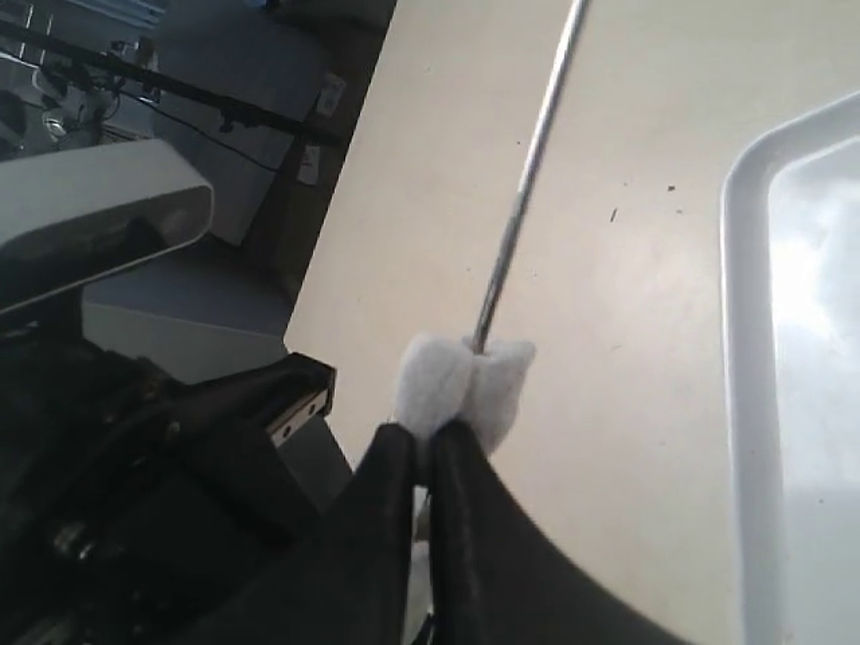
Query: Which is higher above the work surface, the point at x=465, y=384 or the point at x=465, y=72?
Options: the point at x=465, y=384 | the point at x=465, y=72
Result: the point at x=465, y=384
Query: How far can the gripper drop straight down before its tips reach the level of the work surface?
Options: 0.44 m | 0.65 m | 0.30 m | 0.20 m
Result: 0.20 m
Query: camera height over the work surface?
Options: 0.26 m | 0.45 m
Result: 0.26 m
